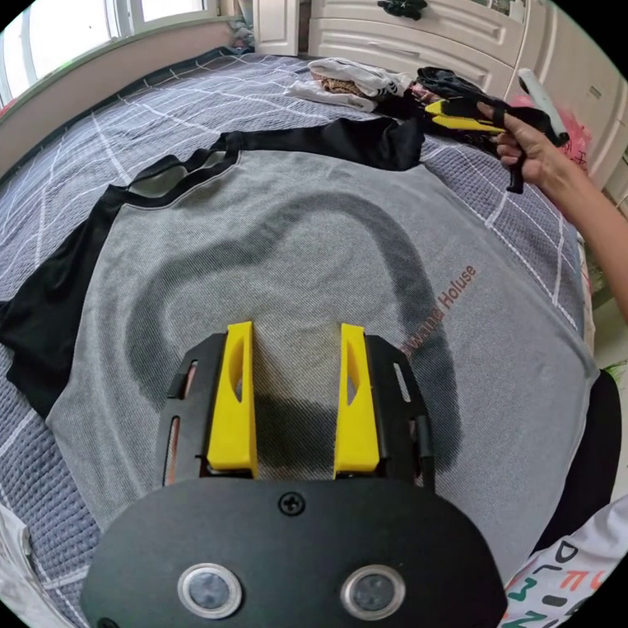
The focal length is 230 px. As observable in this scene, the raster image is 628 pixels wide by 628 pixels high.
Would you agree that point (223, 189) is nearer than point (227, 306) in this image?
No

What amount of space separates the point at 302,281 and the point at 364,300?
0.217ft

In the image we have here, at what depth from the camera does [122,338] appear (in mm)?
180

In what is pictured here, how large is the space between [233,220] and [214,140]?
299 millimetres

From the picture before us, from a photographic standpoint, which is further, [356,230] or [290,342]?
[356,230]

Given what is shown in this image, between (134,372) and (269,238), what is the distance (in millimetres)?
203

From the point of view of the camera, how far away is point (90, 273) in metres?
0.202

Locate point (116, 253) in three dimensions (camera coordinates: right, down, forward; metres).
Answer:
(-0.248, -0.082, 0.221)

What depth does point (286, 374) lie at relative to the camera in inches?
7.49

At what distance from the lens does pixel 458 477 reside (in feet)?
0.516

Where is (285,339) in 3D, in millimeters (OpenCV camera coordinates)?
(-26, 23, 205)

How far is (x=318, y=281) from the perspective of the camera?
0.239 meters

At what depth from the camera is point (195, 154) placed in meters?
0.325

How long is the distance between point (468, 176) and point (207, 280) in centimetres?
57.1

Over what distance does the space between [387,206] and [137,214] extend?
0.360m

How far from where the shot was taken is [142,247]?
0.232m

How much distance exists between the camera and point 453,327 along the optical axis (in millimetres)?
231

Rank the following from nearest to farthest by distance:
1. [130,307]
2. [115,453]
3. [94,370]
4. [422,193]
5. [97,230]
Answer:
[115,453], [94,370], [130,307], [97,230], [422,193]

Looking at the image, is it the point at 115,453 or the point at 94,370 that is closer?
the point at 115,453

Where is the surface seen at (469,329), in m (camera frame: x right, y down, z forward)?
(0.179, 0.016, 0.232)

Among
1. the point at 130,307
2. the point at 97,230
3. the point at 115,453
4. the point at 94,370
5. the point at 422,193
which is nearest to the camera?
the point at 115,453

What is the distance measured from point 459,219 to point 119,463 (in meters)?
0.527

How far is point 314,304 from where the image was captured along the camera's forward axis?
22.5 centimetres
